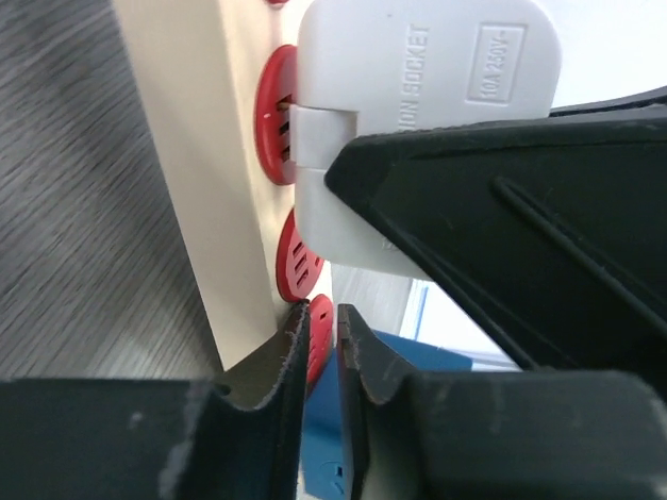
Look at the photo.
Tell me how far it is between the spot at pixel [192, 331] and the spot at pixel [118, 162]. Measure in centimeters. Answer in a sentence. Answer: The spot at pixel [192, 331] and the spot at pixel [118, 162] sit about 7.1 centimetres from each other.
Tell me how far it is between the spot at pixel [277, 164] and the spot at pixel [654, 333]. Measure in centimeters. Answer in a sentence. Answer: The spot at pixel [277, 164] and the spot at pixel [654, 333] sit about 9.0 centimetres from each other.
Tell me how far it is between the spot at pixel [535, 368] and the spot at pixel [149, 12]. Measure in centimeters. Answer in a sentence. Answer: The spot at pixel [535, 368] and the spot at pixel [149, 12] sit about 11.0 centimetres from each other.
Of the spot at pixel [118, 162] and the spot at pixel [192, 331], is the latter farther from the camera? Return a boolean. Answer: true
Tell me the distance from the camera to the spot at pixel [133, 44]. Measure in centimeters. Answer in a sentence. Answer: The spot at pixel [133, 44] appears at a camera distance of 9.1 centimetres.
Which is nearest the camera out of the spot at pixel [535, 368] and the spot at pixel [277, 164]? Answer in a sentence. Answer: Between the spot at pixel [535, 368] and the spot at pixel [277, 164], the one that comes first in depth is the spot at pixel [535, 368].
At what distance from the camera does the spot at pixel [149, 12] appear (centimeters)? Answer in a sentence. Answer: Along the camera's viewing axis, the spot at pixel [149, 12] is 8.6 centimetres out.
